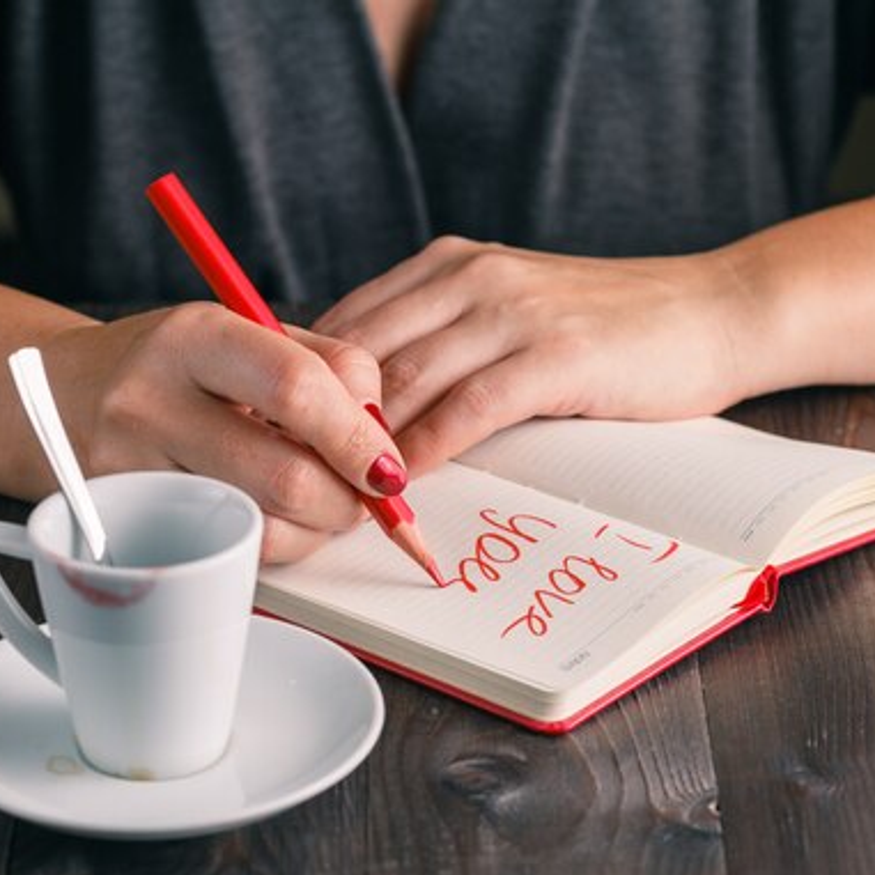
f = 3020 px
range the white saucer seen at column 242, row 788 to the open notebook seen at column 595, row 556 - 6 in
